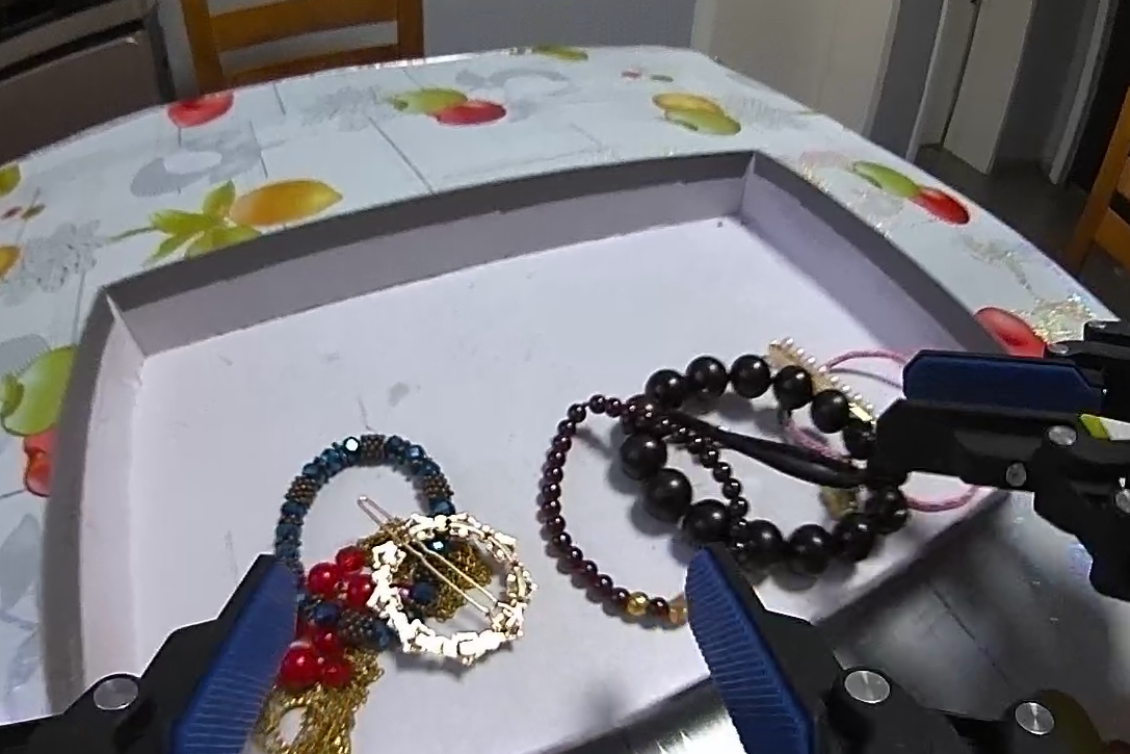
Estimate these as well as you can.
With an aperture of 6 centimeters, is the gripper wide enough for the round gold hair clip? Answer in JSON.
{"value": true}

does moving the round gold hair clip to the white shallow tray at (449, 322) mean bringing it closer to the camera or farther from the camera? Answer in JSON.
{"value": "farther"}

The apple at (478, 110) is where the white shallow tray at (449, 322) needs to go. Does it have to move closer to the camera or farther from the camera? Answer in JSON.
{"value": "farther"}

